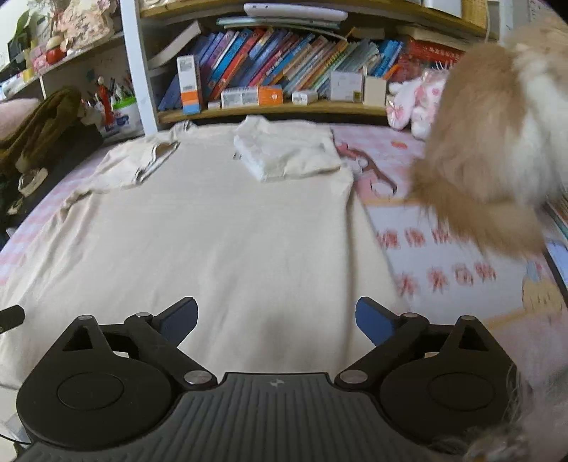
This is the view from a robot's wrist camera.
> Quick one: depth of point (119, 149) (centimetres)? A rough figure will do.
50 cm
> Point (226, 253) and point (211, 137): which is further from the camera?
Point (211, 137)
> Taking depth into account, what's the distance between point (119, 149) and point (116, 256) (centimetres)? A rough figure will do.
37 cm
